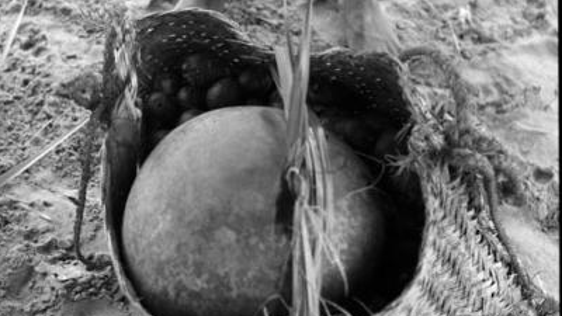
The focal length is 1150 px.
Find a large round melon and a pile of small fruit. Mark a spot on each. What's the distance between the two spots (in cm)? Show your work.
Large round melon: pixel (232, 225), depth ≈ 119.4 cm
Pile of small fruit: pixel (252, 89), depth ≈ 140.9 cm
Gap across the image ≈ 15.2 cm
Depth gap = 140.9 - 119.4 = 21.5 cm
Straight-line distance = √(gap across the image² + depth gap²) = √(15.2² + 21.5²) = 26.3 cm
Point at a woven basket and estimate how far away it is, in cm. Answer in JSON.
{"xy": [444, 183], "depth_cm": 120.7}
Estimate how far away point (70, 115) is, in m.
1.653
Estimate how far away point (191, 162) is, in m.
1.242
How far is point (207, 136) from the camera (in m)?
1.261
